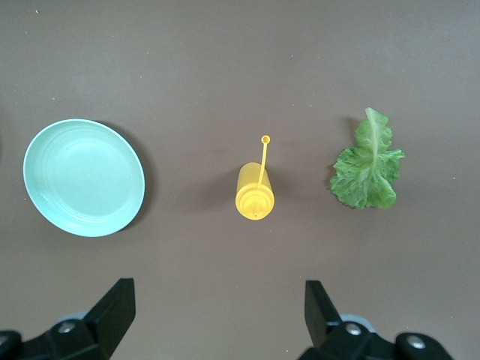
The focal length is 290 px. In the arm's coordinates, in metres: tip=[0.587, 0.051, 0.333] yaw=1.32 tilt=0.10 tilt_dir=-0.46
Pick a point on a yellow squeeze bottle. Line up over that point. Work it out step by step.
Yellow squeeze bottle: at (253, 200)
Where the gripper would land: (235, 189)
Gap right in the image ≈ 0.023 m
Gap up in the image ≈ -0.002 m
Image right, in the arm's axes = (cos(yaw), sin(yaw)) = (cos(1.32), sin(1.32)) = (0.248, 0.969)
Image up, in the arm's axes = (-sin(yaw), cos(yaw)) = (-0.969, 0.248)
Move = gap right × image right + gap up × image up = 0.023 × (0.248, 0.969) + (-0.002) × (-0.969, 0.248) = (0.008, 0.022) m
Target = tip + move = (0.587, 0.051) + (0.008, 0.022) = (0.595, 0.073) m
Distance to move = √(0.008² + 0.022²) = 0.023 m
Already lined up (within 0.02 m)? 0.023 ≥ 0.02, so no
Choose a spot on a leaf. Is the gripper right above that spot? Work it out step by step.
Leaf: at (367, 168)
Where the gripper would land: (235, 189)
Gap right in the image ≈ 0.211 m
Gap up in the image ≈ 0.012 m
Image right, in the arm's axes = (cos(yaw), sin(yaw)) = (cos(1.32), sin(1.32)) = (0.248, 0.969)
Image up, in the arm's axes = (-sin(yaw), cos(yaw)) = (-0.969, 0.248)
Move = gap right × image right + gap up × image up = 0.211 × (0.248, 0.969) + 0.012 × (-0.969, 0.248) = (0.041, 0.207) m
Target = tip + move = (0.587, 0.051) + (0.041, 0.207) = (0.628, 0.258) m
Distance to move = √(0.041² + 0.207²) = 0.211 m
Lined up (within 0.02 m)? 0.211 ≥ 0.02, so no
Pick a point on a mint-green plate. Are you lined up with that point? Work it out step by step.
Mint-green plate: at (84, 178)
Where the gripper would land: (235, 189)
Gap right in the image ≈ -0.260 m
Gap up in the image ≈ -0.005 m (measured in the arm's xy plane; from this camera angle, the point appears above the landing spot)
Image right, in the arm's axes = (cos(yaw), sin(yaw)) = (cos(1.32), sin(1.32)) = (0.248, 0.969)
Image up, in the arm's axes = (-sin(yaw), cos(yaw)) = (-0.969, 0.248)
Move = gap right × image right + gap up × image up = -0.260 × (0.248, 0.969) + (-0.005) × (-0.969, 0.248) = (-0.060, -0.253) m
Target = tip + move = (0.587, 0.051) + (-0.060, -0.253) = (0.527, -0.202) m
Distance to move = √((-0.060)² + (-0.253)²) = 0.260 m
Lined up (within 0.02 m)? 0.260 ≥ 0.02, so no
